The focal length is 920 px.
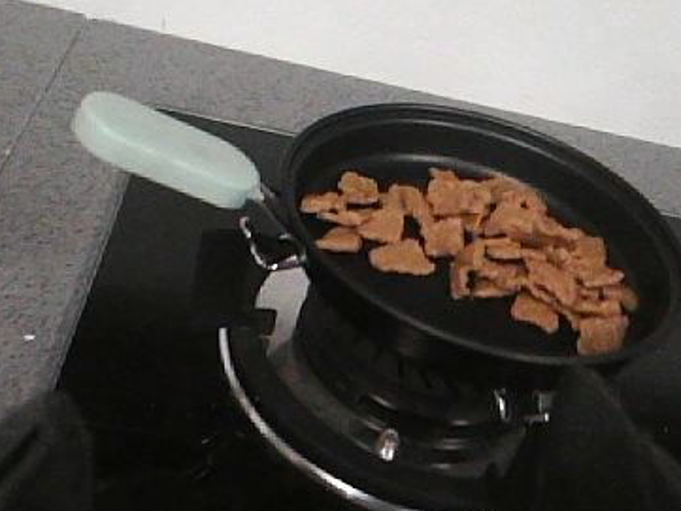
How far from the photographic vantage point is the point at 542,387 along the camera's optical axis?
31.1 centimetres

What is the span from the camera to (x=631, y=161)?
0.629 metres

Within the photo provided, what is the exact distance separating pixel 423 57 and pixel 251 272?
286 mm

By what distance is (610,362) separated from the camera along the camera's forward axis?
1.004ft

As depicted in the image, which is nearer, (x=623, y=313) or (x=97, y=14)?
(x=623, y=313)

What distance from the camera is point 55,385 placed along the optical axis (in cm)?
35.9

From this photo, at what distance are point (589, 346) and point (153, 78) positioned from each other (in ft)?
1.095

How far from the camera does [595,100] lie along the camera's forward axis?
2.108 ft

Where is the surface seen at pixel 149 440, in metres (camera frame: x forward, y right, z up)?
(0.348, -0.071, -0.069)

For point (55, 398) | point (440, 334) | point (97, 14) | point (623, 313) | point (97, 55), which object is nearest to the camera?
point (55, 398)

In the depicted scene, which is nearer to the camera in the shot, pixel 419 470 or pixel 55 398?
pixel 55 398

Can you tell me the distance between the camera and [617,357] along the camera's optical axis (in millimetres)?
308

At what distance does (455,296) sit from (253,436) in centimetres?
9.5

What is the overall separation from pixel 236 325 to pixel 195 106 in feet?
0.679

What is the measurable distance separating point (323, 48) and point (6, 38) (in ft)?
0.653

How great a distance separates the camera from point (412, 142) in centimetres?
42.2

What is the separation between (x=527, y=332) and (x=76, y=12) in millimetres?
401

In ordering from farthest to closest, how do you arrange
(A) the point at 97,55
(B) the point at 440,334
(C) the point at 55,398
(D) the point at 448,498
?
(A) the point at 97,55 → (D) the point at 448,498 → (B) the point at 440,334 → (C) the point at 55,398

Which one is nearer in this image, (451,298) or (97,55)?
(451,298)

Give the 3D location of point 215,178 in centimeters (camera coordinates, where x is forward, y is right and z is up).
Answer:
(30.7, -4.1, 2.6)

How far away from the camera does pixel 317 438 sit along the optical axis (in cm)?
34.7

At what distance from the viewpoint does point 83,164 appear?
0.477 m

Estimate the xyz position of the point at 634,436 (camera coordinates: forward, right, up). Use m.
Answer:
(0.100, 0.032, -0.019)
